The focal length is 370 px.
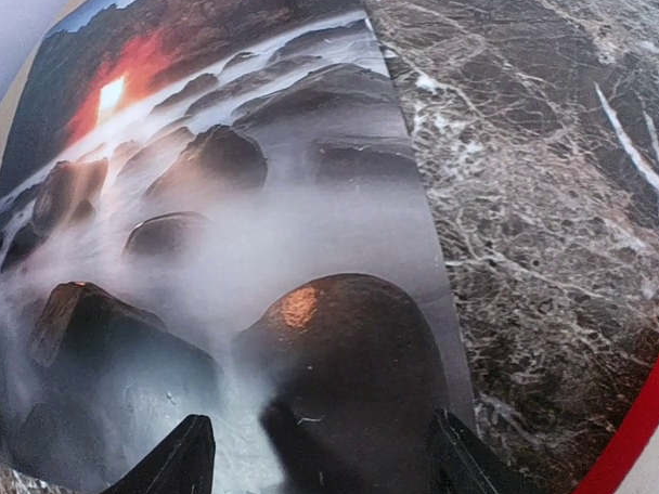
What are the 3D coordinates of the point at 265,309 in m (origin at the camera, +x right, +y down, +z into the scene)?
(-0.021, 0.021, 0.121)

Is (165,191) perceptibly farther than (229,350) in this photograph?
Yes

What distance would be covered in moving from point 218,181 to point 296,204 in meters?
0.04

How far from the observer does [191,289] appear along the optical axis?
0.13 metres

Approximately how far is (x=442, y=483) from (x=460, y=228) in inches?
2.98

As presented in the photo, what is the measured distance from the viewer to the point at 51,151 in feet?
0.63

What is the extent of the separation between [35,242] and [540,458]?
0.856 ft

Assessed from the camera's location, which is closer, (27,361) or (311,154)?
(311,154)

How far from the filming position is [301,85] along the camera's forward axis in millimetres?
142

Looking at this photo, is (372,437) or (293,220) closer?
(372,437)

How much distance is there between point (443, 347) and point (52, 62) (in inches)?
14.43

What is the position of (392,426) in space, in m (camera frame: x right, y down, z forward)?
(0.019, 0.053, 0.101)

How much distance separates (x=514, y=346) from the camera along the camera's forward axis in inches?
3.87

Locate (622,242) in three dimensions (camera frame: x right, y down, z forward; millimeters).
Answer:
(95, -2, 94)

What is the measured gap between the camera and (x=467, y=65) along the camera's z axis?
125 millimetres

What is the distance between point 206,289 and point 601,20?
0.665 feet

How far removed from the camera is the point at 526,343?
9.7 cm

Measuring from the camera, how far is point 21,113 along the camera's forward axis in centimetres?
23.2

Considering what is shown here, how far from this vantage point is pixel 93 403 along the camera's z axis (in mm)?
132

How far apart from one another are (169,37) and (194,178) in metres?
0.11

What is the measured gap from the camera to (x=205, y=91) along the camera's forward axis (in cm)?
15.6
